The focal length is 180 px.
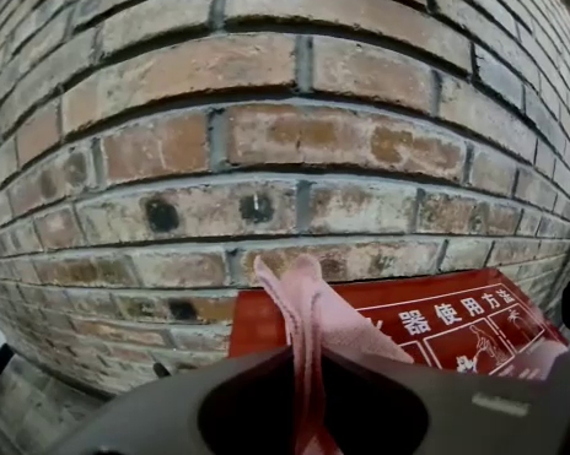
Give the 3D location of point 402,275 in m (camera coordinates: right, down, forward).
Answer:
(0.142, 0.055, 0.194)

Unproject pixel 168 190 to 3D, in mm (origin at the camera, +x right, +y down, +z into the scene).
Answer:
(-101, -34, 151)

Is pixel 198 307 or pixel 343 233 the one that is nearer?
pixel 343 233

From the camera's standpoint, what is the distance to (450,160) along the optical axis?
147 millimetres

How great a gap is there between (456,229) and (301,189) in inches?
7.74

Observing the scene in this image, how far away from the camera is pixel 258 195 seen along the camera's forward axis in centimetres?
15.7

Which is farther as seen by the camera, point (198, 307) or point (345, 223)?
point (198, 307)

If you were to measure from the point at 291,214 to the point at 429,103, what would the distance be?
16.7 cm

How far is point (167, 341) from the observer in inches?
8.68

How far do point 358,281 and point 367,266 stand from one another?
0.069ft

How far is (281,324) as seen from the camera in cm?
12.6

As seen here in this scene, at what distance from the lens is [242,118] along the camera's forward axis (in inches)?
5.34

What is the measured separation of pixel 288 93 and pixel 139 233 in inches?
7.20

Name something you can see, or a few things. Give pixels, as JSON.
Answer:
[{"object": "box", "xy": [479, 326]}, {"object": "cloth", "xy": [313, 326]}]

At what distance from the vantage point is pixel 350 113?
0.446ft

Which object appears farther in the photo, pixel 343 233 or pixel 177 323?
pixel 177 323

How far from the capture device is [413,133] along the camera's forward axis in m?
0.140

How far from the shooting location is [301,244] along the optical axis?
17.4 centimetres
